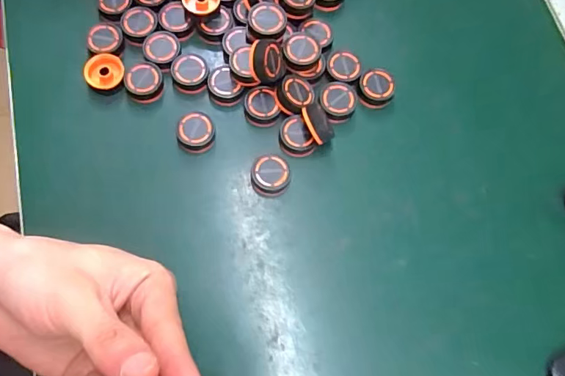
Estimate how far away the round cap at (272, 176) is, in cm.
29.1
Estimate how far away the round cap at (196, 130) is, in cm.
30.0
